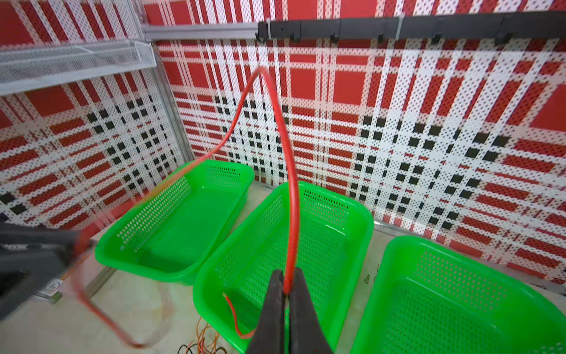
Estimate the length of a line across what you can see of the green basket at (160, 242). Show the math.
Real span ~ 37.6 cm
Opposite edges: (137, 274), (218, 160)
Span in pixels = sqrt((218 - 137)**2 + (274 - 160)**2) = 140 px
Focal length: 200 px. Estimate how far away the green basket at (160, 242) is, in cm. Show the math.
Distance = focal length * real span / span in pixels = 200 * 37.6 / 140 = 53.7 cm
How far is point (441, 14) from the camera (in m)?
0.332
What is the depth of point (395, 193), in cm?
56.1
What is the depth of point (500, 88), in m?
0.349
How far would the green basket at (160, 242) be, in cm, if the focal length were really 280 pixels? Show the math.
Distance = focal length * real span / span in pixels = 280 * 37.6 / 140 = 75.2 cm
